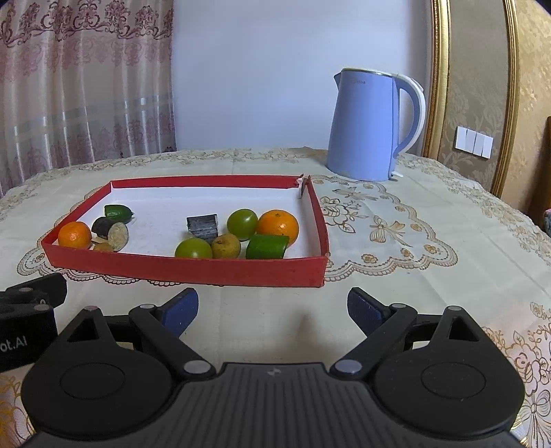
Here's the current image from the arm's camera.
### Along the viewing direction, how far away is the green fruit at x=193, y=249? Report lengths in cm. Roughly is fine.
22 cm

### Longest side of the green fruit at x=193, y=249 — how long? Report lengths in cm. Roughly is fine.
3 cm

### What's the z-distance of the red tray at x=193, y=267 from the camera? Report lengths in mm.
209 mm

